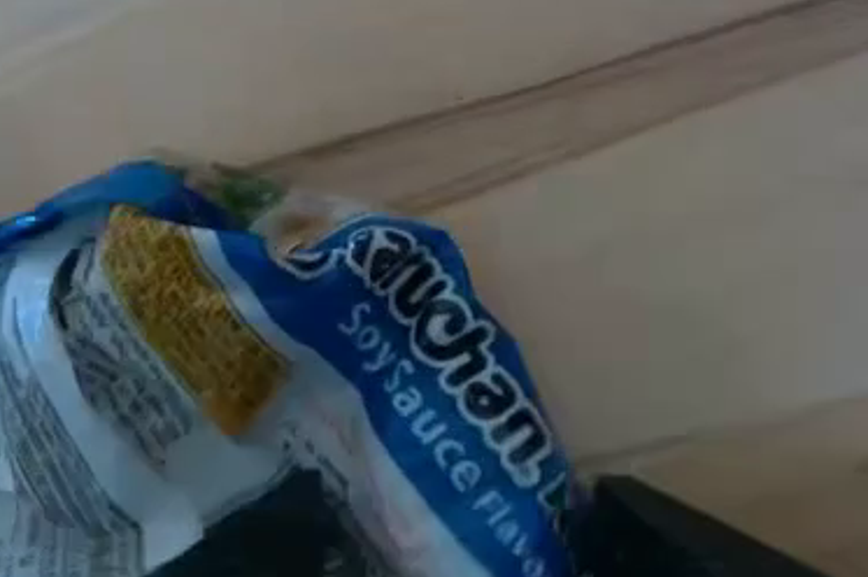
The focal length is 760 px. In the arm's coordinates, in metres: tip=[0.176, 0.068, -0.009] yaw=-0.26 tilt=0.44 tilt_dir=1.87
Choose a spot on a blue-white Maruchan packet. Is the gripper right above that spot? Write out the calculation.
Blue-white Maruchan packet: pixel (343, 489)
Spot straight below the gripper: (463, 508)
Offset right in the picture ≈ -0.012 m
Offset up in the picture ≈ 0.004 m
Picture right, in the arm's axes = (cos(yaw), sin(yaw)) = (cos(-0.26), sin(-0.26)) = (0.966, -0.257)
Picture up, in the arm's axes = (-sin(yaw), cos(yaw)) = (0.257, 0.966)
Move = offset right × picture right + offset up × picture up = -0.012 × (0.966, -0.257) + 0.004 × (0.257, 0.966) = (-0.011, 0.007) m
Target = tip + move = (0.176, 0.068) + (-0.011, 0.007) = (0.165, 0.075) m
Distance to move = √((-0.011)² + 0.007²) = 0.013 m
Lined up (within 0.02 m)? 0.013 < 0.02, so yes
